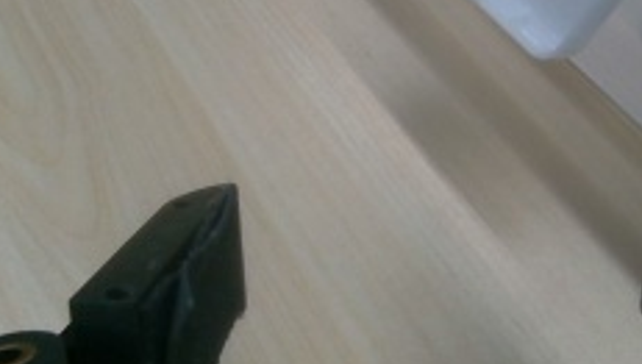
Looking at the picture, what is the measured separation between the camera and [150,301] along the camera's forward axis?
0.070m

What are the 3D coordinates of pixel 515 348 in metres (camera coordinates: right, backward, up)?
(0.050, -0.149, -0.042)

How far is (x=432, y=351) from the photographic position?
0.499ft

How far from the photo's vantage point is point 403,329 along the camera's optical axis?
156mm

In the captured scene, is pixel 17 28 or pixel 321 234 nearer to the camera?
pixel 321 234

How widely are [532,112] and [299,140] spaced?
0.071 meters

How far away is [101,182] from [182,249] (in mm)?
122

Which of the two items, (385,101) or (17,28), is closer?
(385,101)

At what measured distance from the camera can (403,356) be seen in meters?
0.153

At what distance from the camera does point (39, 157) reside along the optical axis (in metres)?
0.201

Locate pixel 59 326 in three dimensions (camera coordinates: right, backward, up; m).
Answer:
(-0.070, -0.172, -0.039)

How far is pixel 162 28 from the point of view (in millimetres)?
215

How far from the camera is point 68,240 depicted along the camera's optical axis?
7.29 inches

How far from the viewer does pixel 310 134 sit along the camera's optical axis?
7.33 inches

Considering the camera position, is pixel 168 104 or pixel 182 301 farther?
pixel 168 104

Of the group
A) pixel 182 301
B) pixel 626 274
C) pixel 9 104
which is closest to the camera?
pixel 182 301

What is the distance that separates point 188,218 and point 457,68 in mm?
123

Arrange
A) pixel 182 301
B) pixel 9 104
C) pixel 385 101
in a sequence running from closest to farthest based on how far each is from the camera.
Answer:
1. pixel 182 301
2. pixel 385 101
3. pixel 9 104

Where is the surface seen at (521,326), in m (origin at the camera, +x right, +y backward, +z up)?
(0.052, -0.150, -0.037)

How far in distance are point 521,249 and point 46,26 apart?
181mm

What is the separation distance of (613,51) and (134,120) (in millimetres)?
153

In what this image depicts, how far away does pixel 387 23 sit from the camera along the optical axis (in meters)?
0.199

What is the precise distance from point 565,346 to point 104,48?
176mm
